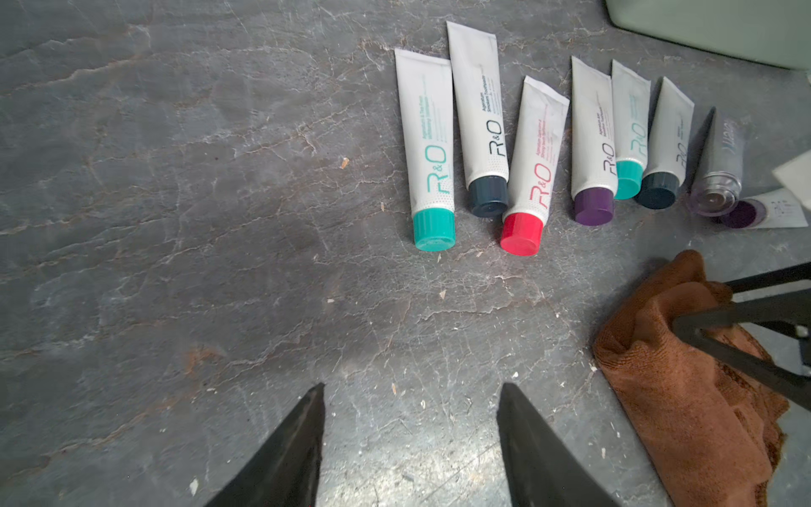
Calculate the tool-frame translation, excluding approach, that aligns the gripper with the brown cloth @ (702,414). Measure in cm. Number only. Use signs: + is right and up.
(+21.9, -11.1)
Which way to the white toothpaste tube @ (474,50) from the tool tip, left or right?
right
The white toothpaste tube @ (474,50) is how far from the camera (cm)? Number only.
24.4
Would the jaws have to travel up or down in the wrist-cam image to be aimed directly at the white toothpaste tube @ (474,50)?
up
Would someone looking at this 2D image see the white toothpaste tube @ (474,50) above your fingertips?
yes
